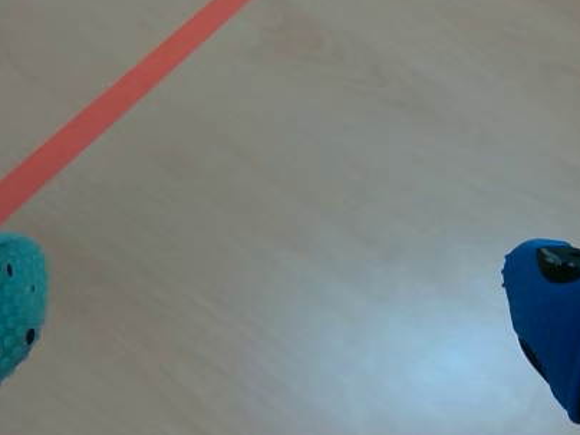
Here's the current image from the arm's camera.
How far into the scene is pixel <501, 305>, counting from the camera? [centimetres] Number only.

32.5

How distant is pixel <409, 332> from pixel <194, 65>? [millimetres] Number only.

228

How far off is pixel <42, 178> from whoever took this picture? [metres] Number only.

0.333

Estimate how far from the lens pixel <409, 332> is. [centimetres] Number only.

31.0

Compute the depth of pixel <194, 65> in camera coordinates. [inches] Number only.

15.4

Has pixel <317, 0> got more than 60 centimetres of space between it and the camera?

nope

